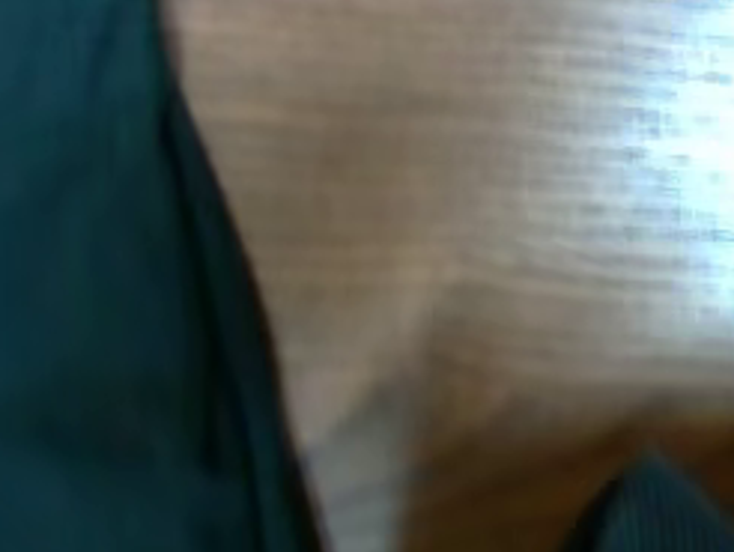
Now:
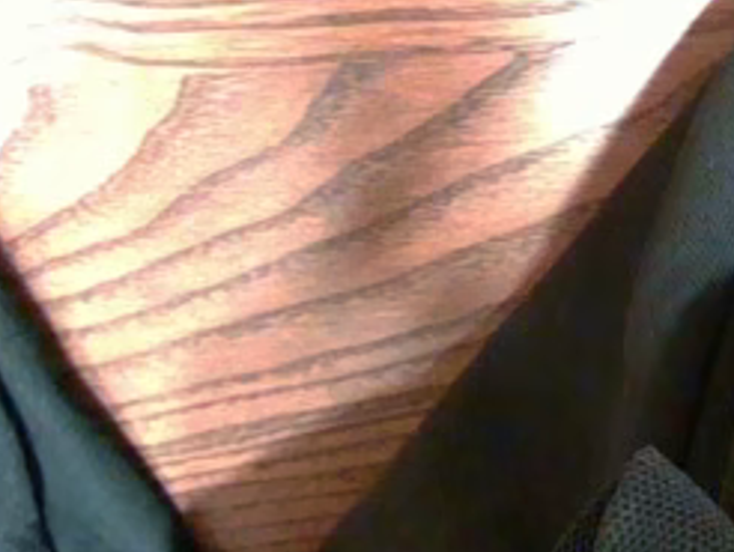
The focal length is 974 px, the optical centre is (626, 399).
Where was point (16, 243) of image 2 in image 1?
[323, 511]
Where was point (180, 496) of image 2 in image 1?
out of view
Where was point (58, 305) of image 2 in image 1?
out of view
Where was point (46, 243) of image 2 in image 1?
[350, 514]
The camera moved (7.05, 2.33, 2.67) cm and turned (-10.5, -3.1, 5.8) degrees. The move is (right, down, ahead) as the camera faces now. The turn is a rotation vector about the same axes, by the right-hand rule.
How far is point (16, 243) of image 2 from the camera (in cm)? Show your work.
Same point in image 1: (323, 511)
Lens distortion: too large to triangulate
Depth by eye ≈ 20.0 cm
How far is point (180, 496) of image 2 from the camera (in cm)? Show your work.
Same point in image 1: out of view, so can't triangulate
Depth by eye ≈ 22.7 cm
